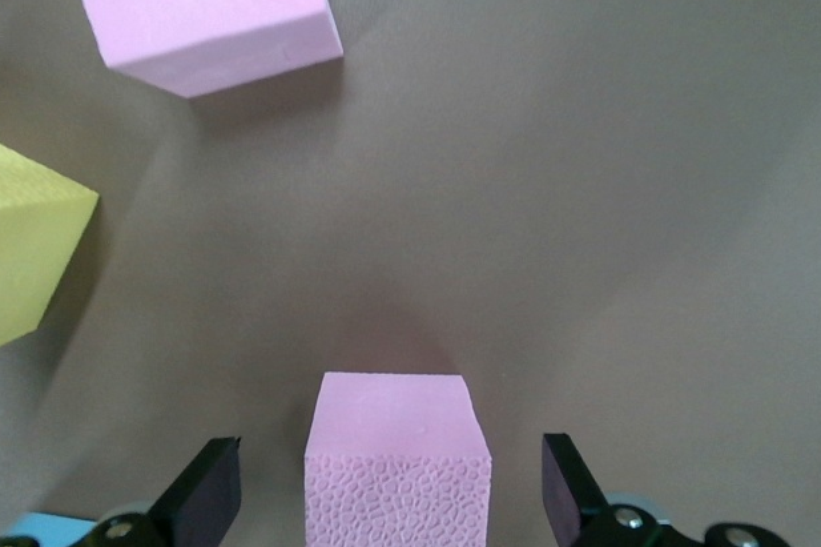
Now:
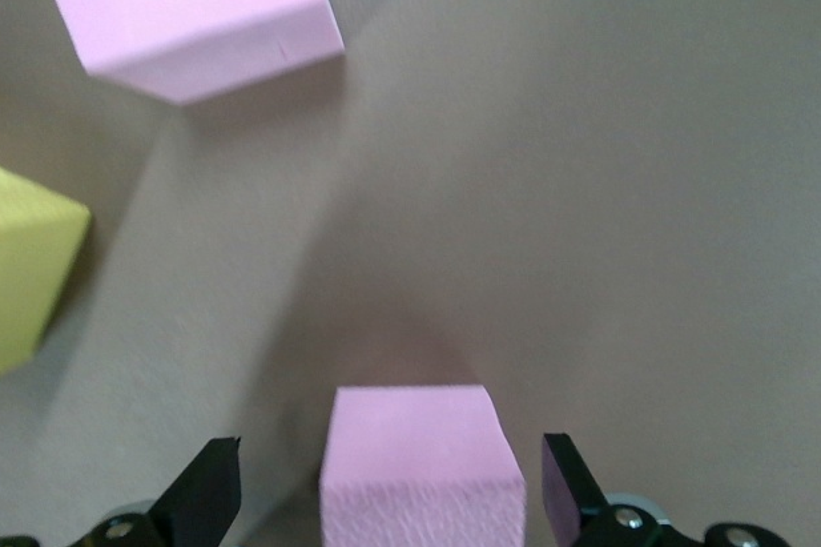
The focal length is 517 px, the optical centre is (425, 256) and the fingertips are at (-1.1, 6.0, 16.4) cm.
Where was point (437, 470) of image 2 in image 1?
[413, 447]
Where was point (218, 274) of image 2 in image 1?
[216, 262]
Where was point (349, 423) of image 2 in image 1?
[333, 403]
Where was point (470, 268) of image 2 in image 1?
[453, 264]
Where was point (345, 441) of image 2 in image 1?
[329, 418]
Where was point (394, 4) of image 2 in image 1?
[392, 15]
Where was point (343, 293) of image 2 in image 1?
[333, 283]
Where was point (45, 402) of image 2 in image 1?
[48, 376]
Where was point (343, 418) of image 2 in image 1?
[329, 399]
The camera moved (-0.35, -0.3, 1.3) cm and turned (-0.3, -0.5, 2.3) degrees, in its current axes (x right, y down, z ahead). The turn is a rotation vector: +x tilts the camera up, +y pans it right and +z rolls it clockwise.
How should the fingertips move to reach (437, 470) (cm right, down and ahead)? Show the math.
Same point in image 1: (413, 447)
Lens distortion: small
Corrected for the turn = (413, 447) rotated by (0.3, 0.5, -2.3) degrees = (425, 444)
Disparity in y = 444 - 470 = -26 px
Pixels from centre = 444 - 256 = 188 px
Depth = (focal length * move down - pixels from centre * move ahead) / disparity = (517 * (-0.3) - 188 * 1.3) / (-26) = (-155.1 - 244.4) / (-26) = -399.5 / (-26) = 15.4 cm
Right of the camera = (x - centre x) * depth / focal length = (437 - 425) * 15.4 / 517 = 0.4 cm
Down from the camera = (y - centre y) * depth / focal length = (470 - 256) * 15.4 / 517 = 6.4 cm
From the fingertips = (right, down, depth) - fingertips = (0.4, 6.4, 15.4) - (-1.1, 6.0, 16.4) = (1.5, 0.4, -1.0) cm
Is that point where the fingertips would close? yes
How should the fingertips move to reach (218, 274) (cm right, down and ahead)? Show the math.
Same point in image 1: (216, 262)
Lens distortion: small
Corrected for the turn = (216, 262) rotated by (0.3, 0.5, -2.3) degrees = (222, 268)
Disparity in y = 268 - 274 = -6 px, too small to triangulate
Estimated depth ≈ 19.3 cm
Right of the camera = (x - centre x) * depth / focal length = (218 - 425) * 19.3 / 517 = -7.7 cm
Down from the camera = (y - centre y) * depth / focal length = (274 - 256) * 19.3 / 517 = 0.7 cm
From the fingertips = (right, down, depth) - fingertips = (-7.7, 0.7, 19.3) - (-1.1, 6.0, 16.4) = (-6.6, -5.3, 2.9) cm
Is that point where the fingertips would close? no
